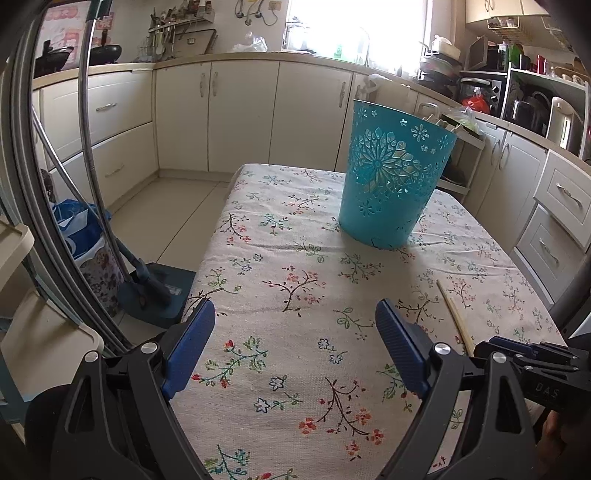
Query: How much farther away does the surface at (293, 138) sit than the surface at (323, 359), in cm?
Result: Approximately 100.2 cm.
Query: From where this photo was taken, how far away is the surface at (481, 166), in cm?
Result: Approximately 84.9 cm.
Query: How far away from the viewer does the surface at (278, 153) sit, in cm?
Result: Approximately 120.5 cm.
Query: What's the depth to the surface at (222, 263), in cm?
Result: Approximately 20.6 cm.
